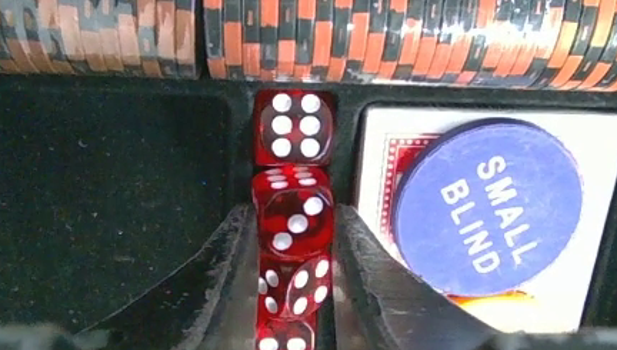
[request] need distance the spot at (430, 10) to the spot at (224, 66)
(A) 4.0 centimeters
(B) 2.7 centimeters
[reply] A
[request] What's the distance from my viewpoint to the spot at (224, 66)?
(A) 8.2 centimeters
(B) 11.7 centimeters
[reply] B
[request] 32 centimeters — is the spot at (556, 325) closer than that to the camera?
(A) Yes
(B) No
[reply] A
